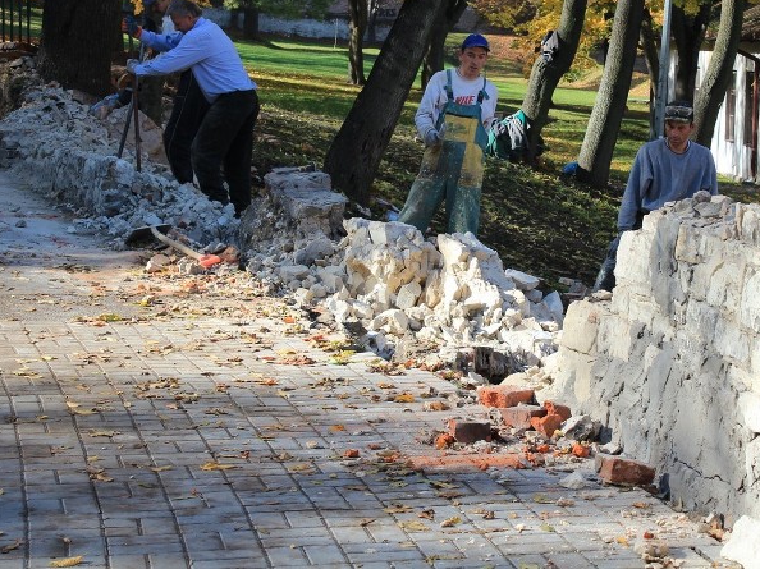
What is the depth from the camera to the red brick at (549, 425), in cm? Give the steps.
Edge pixels: (530, 420), (564, 420)
Actual size across the line of sight: about 16.1 cm
Size in the image = 564 - 530 = 34 px
Focal length: about 1480 px
Depth = focal length * actual size / size in the image = 1480 * 16.1 / 34 = 700.8 cm
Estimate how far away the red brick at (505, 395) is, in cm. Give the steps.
Edge pixels: (477, 396), (534, 396)
Actual size across the line of sight: about 29.4 cm
Size in the image = 534 - 477 = 57 px
Depth = focal length * actual size / size in the image = 1480 * 29.4 / 57 = 763.4 cm
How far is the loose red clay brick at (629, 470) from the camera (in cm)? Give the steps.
Edge pixels: (597, 469), (655, 474)
Actual size across the line of sight: about 24.8 cm
Size in the image = sqrt((655 - 597)^2 + (474 - 469)^2) = 58 px
Depth = focal length * actual size / size in the image = 1480 * 24.8 / 58 = 632.8 cm
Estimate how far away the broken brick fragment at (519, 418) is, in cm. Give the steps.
Edge pixels: (499, 413), (545, 413)
Actual size across the line of sight: about 22.8 cm
Size in the image = 545 - 499 = 46 px
Depth = focal length * actual size / size in the image = 1480 * 22.8 / 46 = 733.6 cm
